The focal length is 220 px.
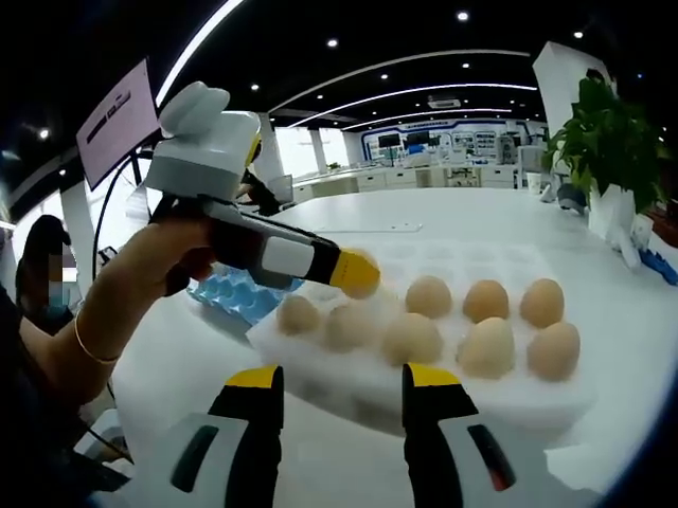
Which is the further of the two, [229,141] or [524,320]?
[524,320]

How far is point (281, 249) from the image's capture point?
124mm

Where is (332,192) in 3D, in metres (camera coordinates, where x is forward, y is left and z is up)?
(3.395, 0.166, 1.113)

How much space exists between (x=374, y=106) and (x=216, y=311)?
268.49 inches

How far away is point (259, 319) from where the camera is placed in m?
0.232

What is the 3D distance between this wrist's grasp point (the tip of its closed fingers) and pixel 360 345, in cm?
3.0

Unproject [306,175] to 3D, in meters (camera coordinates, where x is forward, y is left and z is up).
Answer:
(5.685, 0.975, 2.378)

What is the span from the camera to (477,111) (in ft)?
15.122

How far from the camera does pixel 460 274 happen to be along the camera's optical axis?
21.7 centimetres

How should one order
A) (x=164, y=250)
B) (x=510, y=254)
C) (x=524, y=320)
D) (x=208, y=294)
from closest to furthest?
(x=164, y=250)
(x=524, y=320)
(x=510, y=254)
(x=208, y=294)

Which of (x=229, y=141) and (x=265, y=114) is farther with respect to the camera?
(x=265, y=114)

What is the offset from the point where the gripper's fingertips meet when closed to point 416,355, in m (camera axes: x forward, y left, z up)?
(0.000, -0.036, -0.003)

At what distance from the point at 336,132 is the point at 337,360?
22.465ft

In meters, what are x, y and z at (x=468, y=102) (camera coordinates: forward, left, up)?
(4.419, -3.634, 4.640)

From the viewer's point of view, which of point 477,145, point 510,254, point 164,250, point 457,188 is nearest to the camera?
point 164,250

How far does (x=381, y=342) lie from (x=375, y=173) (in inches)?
111.15

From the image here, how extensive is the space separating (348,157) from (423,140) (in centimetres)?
221.1

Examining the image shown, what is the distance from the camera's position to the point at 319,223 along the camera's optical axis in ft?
2.219

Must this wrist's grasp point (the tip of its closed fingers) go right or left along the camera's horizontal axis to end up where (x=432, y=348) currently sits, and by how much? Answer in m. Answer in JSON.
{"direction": "right", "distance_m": 0.046}

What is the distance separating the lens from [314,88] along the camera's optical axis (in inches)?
132.64

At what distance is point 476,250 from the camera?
0.254 meters

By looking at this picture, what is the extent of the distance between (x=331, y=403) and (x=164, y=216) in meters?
0.178

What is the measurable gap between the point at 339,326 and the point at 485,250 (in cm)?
21.7

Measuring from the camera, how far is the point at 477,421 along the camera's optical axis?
51 mm

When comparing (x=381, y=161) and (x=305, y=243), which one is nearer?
(x=305, y=243)

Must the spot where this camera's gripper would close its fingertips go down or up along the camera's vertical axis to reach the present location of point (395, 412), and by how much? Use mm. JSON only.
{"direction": "down", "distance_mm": 43}

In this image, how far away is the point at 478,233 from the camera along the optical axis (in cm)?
38.0
